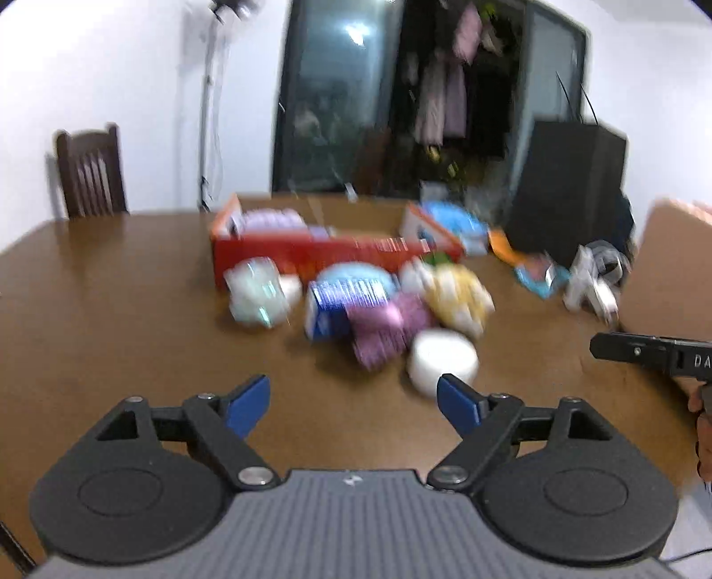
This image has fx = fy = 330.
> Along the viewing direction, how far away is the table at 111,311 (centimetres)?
The range from the camera to the table at 111,311 is 32 centimeters.
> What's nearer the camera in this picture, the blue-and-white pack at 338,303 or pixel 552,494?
Of the blue-and-white pack at 338,303 and pixel 552,494, the one in front from the camera's view is pixel 552,494.
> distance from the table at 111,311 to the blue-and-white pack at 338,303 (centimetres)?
The segment joining the table at 111,311 and the blue-and-white pack at 338,303 has a length of 28 centimeters.
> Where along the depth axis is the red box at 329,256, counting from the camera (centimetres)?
Looking through the camera, the red box at 329,256 is about 40 centimeters away.
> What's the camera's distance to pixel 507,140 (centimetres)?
The camera is separated from pixel 507,140 by 301 centimeters.
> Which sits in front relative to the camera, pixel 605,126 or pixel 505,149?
Weighing pixel 605,126 against pixel 505,149 for camera distance, the nearer is pixel 605,126.
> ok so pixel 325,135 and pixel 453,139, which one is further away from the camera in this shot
Between pixel 325,135 and pixel 453,139, the more distant from the lens is pixel 453,139.
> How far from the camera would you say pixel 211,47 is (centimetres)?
From the lens, pixel 211,47 is about 125 centimeters away.
